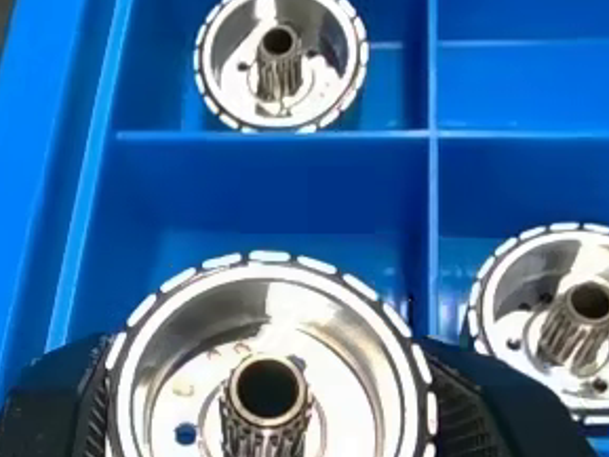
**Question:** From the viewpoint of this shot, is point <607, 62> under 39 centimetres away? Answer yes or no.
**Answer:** yes

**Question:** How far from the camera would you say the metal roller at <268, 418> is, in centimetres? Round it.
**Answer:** ~8 centimetres

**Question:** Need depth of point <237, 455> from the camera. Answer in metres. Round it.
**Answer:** ~0.09 metres

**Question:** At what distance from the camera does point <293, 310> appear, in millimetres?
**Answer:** ~99 millimetres

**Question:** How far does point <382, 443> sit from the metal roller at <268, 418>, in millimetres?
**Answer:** ~13 millimetres

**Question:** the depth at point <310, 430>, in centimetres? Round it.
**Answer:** ~9 centimetres

